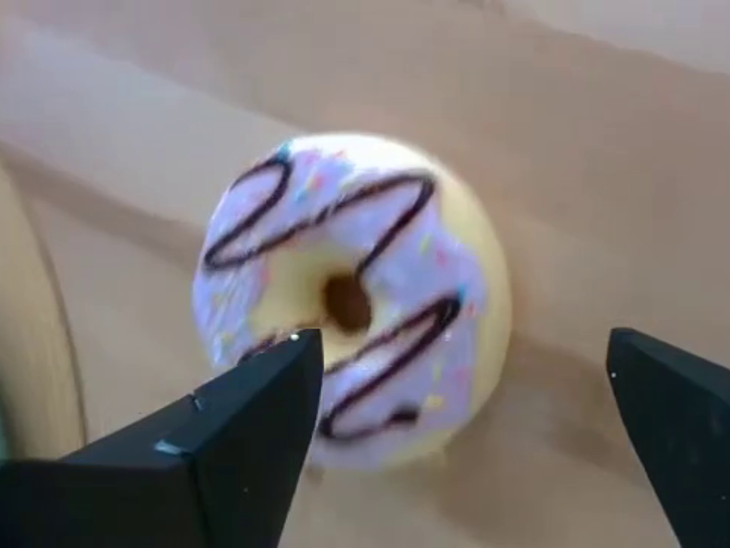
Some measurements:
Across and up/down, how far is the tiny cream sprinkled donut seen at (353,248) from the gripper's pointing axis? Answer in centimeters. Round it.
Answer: left 3 cm, up 2 cm
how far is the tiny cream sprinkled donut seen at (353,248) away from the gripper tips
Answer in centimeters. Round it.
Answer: roughly 4 cm
